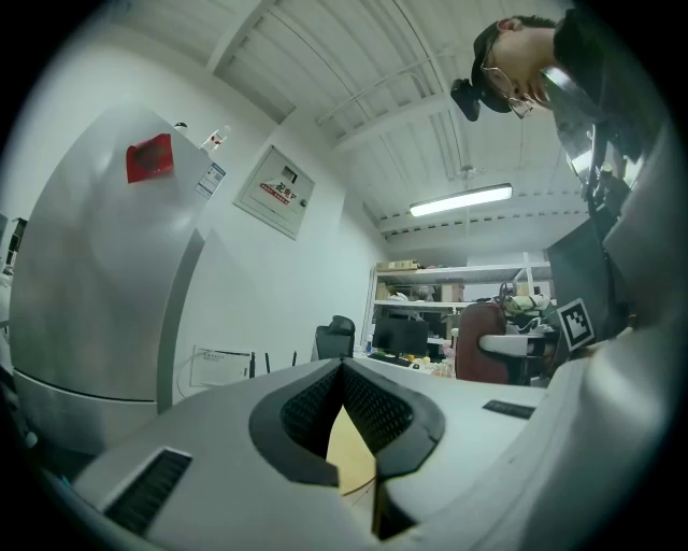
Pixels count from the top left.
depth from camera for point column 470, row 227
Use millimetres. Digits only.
2336
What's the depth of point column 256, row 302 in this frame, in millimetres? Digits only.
886
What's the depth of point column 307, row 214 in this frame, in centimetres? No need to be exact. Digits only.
122
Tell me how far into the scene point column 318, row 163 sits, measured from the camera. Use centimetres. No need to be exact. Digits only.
132
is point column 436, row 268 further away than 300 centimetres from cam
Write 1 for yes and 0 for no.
0
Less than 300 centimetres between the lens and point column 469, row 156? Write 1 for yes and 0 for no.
1
